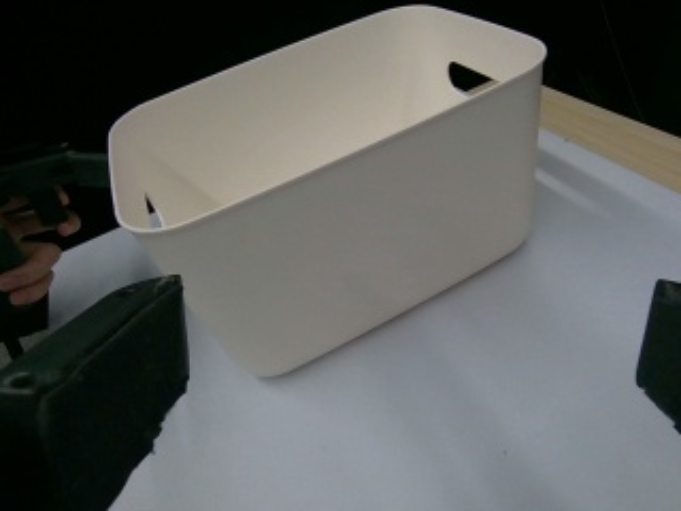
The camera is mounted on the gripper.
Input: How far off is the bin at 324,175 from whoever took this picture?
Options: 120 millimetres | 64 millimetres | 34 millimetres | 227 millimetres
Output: 227 millimetres
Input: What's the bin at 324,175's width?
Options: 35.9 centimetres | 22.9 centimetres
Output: 22.9 centimetres
